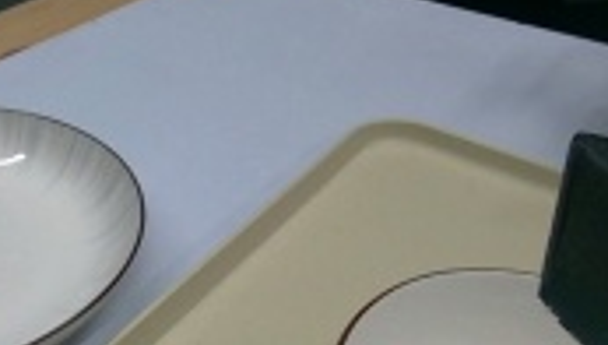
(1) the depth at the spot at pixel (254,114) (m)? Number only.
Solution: 0.458
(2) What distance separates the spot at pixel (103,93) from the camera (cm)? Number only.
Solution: 46.0
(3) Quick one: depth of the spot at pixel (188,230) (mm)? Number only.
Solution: 359
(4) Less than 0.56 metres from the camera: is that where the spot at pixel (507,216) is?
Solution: Yes
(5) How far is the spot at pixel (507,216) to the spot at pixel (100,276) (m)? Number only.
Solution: 0.205
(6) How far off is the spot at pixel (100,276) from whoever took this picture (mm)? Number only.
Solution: 305
